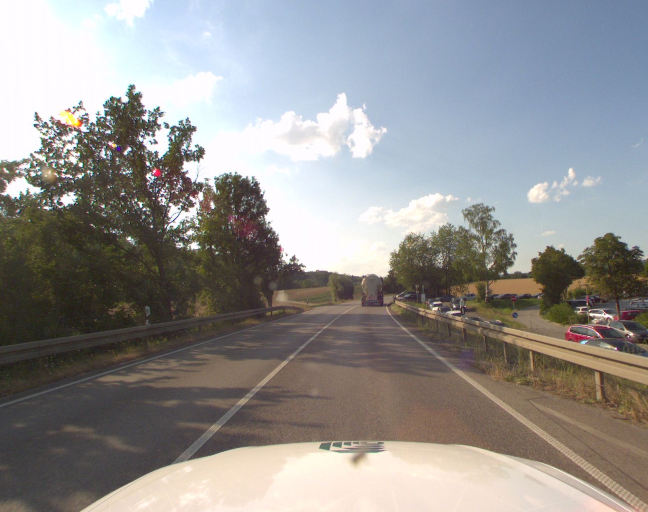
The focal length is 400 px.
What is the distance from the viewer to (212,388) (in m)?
6.41

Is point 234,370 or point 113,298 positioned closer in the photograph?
point 234,370

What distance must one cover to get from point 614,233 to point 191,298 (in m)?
36.5

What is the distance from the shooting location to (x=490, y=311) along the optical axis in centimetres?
4929

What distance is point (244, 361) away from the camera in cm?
924

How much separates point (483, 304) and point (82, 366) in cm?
5640

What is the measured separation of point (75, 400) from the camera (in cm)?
611

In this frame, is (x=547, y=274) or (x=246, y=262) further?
(x=547, y=274)

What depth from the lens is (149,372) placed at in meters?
8.23

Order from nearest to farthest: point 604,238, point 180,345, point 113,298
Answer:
1. point 180,345
2. point 113,298
3. point 604,238

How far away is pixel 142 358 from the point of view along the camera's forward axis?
10208 mm

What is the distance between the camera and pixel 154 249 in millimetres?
19188

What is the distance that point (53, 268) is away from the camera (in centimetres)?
1370

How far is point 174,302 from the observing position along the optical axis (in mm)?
19549

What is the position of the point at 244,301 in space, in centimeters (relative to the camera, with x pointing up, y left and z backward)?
(-332, 564, -2893)

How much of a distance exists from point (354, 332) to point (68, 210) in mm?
12990

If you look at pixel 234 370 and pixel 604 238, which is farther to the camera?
pixel 604 238

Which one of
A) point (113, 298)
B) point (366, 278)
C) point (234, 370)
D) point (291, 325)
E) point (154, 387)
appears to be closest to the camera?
point (154, 387)

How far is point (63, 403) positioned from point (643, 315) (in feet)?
137

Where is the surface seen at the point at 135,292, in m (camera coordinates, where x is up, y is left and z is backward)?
(-1.59, 7.96, -17.32)

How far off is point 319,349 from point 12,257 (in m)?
8.66

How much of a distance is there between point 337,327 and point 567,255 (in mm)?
65395

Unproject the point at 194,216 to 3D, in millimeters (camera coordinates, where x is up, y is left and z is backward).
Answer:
(2459, 8285, -26528)
